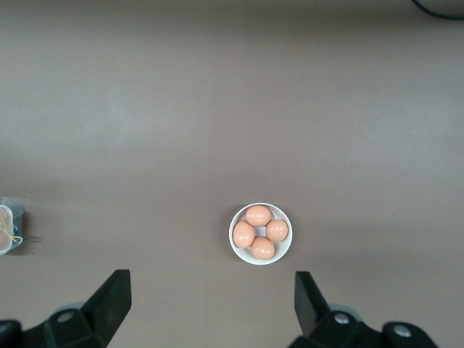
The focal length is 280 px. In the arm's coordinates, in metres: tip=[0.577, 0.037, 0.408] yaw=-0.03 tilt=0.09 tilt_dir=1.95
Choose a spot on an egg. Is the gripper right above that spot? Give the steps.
Egg: pixel (258, 214)
Going straight down, the gripper lands at: (234, 198)
Gap right in the picture: about 0.047 m
Gap up in the picture: about -0.025 m
Picture right, in the arm's axes = (cos(yaw), sin(yaw)) = (cos(-0.03), sin(-0.03)) = (1.000, -0.030)
Picture up, in the arm's axes = (-sin(yaw), cos(yaw)) = (0.030, 1.000)
Move = gap right * picture right + gap up * picture up = 0.047 * (1.000, -0.030) + (-0.025) * (0.030, 1.000) = (0.046, -0.026) m
Target = tip + move = (0.577, 0.037) + (0.046, -0.026) = (0.623, 0.011) m
Distance to move = sqrt(0.046^2 + (-0.026)^2) = 0.053 m
Lined up (within 0.02 m)? 0.053 >= 0.02, so no
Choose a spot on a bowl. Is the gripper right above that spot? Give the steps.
Bowl: pixel (280, 246)
Going straight down, the gripper lands at: (234, 198)
Gap right in the picture: about 0.090 m
Gap up in the picture: about -0.089 m
Picture right, in the arm's axes = (cos(yaw), sin(yaw)) = (cos(-0.03), sin(-0.03)) = (1.000, -0.030)
Picture up, in the arm's axes = (-sin(yaw), cos(yaw)) = (0.030, 1.000)
Move = gap right * picture right + gap up * picture up = 0.090 * (1.000, -0.030) + (-0.089) * (0.030, 1.000) = (0.087, -0.092) m
Target = tip + move = (0.577, 0.037) + (0.087, -0.092) = (0.664, -0.055) m
Distance to move = sqrt(0.087^2 + (-0.092)^2) = 0.127 m
Lined up (within 0.02 m)? 0.127 >= 0.02, so no
